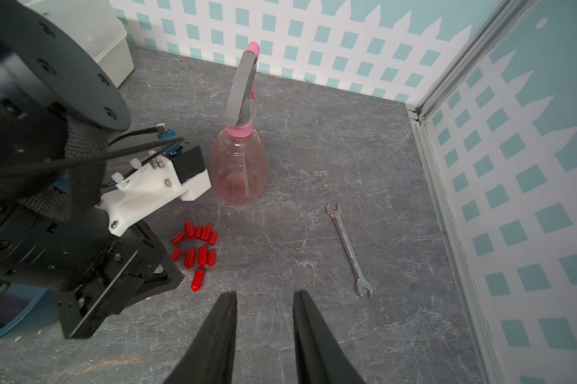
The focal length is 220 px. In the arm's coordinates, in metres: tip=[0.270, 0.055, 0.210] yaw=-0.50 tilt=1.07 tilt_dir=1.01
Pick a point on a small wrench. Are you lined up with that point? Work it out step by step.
Small wrench: pixel (348, 246)
Where the gripper would land, going straight down: (247, 332)
Offset right in the picture: about 0.146 m
Offset up in the picture: about 0.105 m
Picture right, in the arm's axes = (cos(yaw), sin(yaw)) = (cos(-0.50), sin(-0.50)) = (0.878, -0.479)
Picture up, in the arm's axes = (-sin(yaw), cos(yaw)) = (0.479, 0.878)
Move = offset right * picture right + offset up * picture up = 0.146 * (0.878, -0.479) + 0.105 * (0.479, 0.878) = (0.178, 0.022) m
Goal = tip + move = (0.270, 0.055) + (0.178, 0.022) = (0.448, 0.077) m
Length of the move = sqrt(0.178^2 + 0.022^2) = 0.179 m
Lined up (within 0.02 m)? 0.179 >= 0.02, so no
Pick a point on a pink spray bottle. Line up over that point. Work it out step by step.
Pink spray bottle: pixel (239, 166)
Where the gripper would land, going straight down: (247, 332)
Offset right in the picture: about -0.023 m
Offset up in the picture: about 0.165 m
Picture right, in the arm's axes = (cos(yaw), sin(yaw)) = (cos(-0.50), sin(-0.50)) = (0.878, -0.479)
Picture up, in the arm's axes = (-sin(yaw), cos(yaw)) = (0.479, 0.878)
Move = offset right * picture right + offset up * picture up = -0.023 * (0.878, -0.479) + 0.165 * (0.479, 0.878) = (0.059, 0.156) m
Goal = tip + move = (0.270, 0.055) + (0.059, 0.156) = (0.329, 0.211) m
Length of the move = sqrt(0.059^2 + 0.156^2) = 0.167 m
Already lined up (within 0.02 m)? 0.167 >= 0.02, so no
